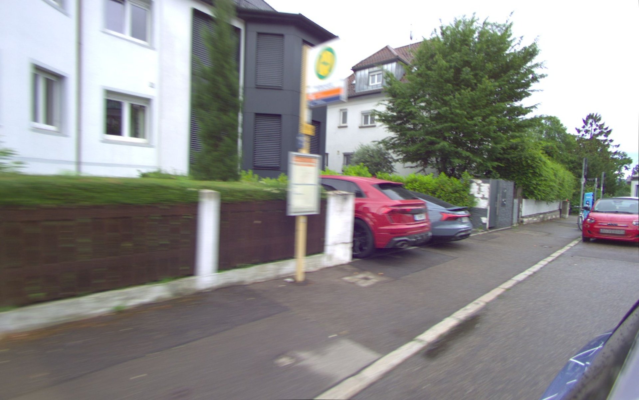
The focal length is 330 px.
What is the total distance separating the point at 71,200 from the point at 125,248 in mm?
688

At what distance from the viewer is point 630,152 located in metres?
66.0

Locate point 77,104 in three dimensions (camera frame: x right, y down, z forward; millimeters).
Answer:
(-6647, -2455, 9233)

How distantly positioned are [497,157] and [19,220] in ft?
60.9

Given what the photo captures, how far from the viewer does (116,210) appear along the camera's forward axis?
3.53 meters

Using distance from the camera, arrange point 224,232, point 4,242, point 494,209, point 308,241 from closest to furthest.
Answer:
point 4,242 → point 224,232 → point 308,241 → point 494,209

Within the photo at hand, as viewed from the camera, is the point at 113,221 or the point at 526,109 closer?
the point at 113,221

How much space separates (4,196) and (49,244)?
0.54m

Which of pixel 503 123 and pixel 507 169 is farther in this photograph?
pixel 507 169

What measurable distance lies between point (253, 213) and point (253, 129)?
360 inches

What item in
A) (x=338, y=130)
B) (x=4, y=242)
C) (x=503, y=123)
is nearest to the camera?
(x=4, y=242)

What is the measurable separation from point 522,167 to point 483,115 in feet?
12.8

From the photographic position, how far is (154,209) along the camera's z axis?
12.4 feet

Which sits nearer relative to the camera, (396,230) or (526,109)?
(396,230)

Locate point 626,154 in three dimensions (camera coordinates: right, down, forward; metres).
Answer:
(62.50, -8.01, 66.39)

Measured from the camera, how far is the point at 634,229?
1026 centimetres

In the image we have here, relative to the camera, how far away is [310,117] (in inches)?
194

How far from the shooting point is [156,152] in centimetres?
1114

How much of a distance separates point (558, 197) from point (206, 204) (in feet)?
73.5

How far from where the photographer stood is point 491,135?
14.4 metres

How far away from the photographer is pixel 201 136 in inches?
229

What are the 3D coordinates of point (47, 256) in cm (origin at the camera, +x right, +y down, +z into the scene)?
(-251, 55, 310)

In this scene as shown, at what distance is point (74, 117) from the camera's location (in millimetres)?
9142
